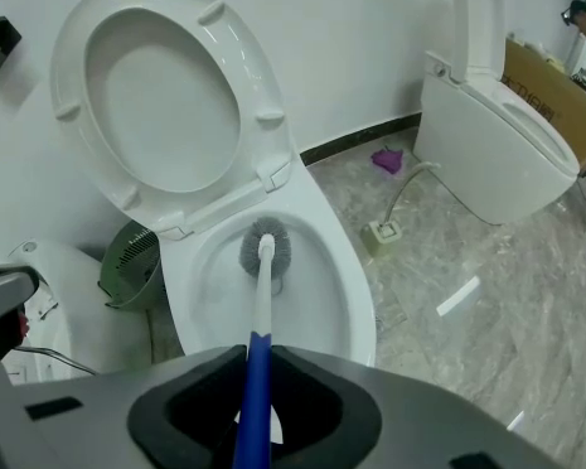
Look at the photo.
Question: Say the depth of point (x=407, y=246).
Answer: around 719 mm

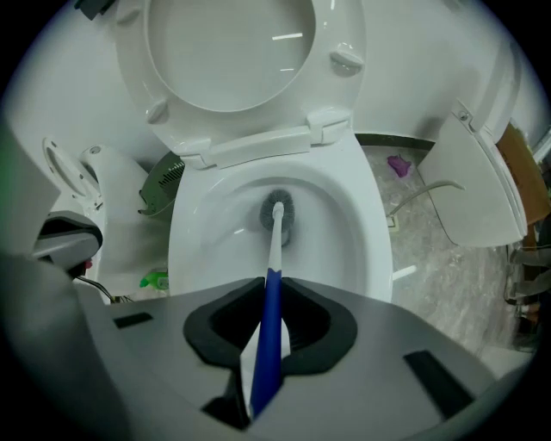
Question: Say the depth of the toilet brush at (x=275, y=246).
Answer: around 147 mm

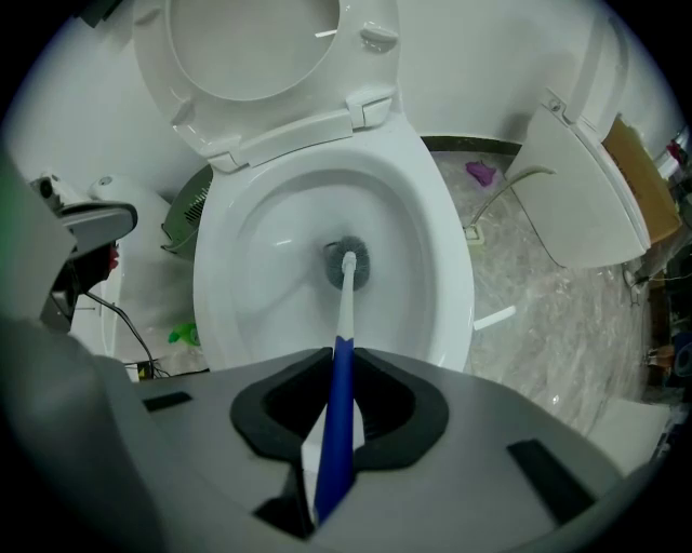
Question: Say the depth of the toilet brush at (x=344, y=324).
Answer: around 134 mm

